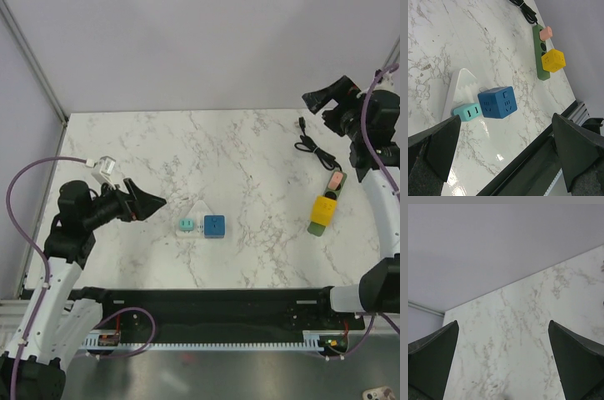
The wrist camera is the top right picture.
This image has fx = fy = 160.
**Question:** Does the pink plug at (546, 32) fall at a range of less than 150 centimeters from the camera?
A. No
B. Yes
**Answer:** B. Yes

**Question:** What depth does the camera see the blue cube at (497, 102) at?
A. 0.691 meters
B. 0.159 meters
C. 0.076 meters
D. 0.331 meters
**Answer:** D. 0.331 meters

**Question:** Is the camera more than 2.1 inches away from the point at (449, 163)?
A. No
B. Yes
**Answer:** B. Yes

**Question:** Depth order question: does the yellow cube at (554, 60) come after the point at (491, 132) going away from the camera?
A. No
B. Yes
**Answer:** B. Yes

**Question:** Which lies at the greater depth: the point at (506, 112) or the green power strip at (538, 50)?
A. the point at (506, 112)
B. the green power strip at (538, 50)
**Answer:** B. the green power strip at (538, 50)

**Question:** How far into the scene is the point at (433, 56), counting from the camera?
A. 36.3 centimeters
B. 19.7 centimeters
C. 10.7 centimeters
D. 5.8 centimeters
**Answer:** A. 36.3 centimeters

